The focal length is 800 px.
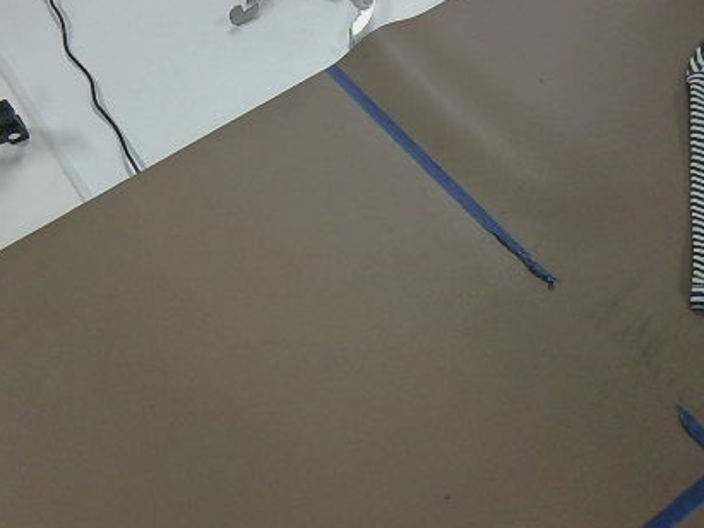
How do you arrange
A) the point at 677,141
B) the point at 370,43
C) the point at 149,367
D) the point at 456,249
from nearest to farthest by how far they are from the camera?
the point at 149,367, the point at 456,249, the point at 677,141, the point at 370,43

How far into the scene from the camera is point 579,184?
0.579 metres

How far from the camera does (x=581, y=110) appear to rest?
0.615 meters

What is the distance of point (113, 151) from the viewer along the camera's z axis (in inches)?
29.07

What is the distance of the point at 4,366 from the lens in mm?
517

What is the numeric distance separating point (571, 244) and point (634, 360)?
90 millimetres

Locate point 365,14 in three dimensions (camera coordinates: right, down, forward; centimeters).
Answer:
(1.4, -25.3, 80.8)

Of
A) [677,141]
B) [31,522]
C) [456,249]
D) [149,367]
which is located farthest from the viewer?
[677,141]

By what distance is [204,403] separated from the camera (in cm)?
50.2

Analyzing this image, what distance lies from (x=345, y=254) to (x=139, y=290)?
145 millimetres

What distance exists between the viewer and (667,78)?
2.066 feet

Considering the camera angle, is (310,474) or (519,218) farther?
(519,218)

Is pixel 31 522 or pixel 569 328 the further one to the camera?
pixel 569 328

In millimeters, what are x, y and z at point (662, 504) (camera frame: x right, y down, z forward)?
(175, 136, 466)

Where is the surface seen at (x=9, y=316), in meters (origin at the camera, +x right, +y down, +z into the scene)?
(-0.236, 0.036, 0.535)

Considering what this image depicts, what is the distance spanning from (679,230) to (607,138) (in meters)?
0.088

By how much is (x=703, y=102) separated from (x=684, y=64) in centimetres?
4.5

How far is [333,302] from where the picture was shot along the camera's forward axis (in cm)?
53.6

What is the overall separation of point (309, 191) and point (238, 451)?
7.80 inches

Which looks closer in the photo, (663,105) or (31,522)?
(31,522)

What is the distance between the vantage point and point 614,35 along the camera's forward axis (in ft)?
2.144

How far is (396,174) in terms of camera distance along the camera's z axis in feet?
1.932

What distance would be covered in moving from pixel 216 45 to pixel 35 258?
34.3 centimetres
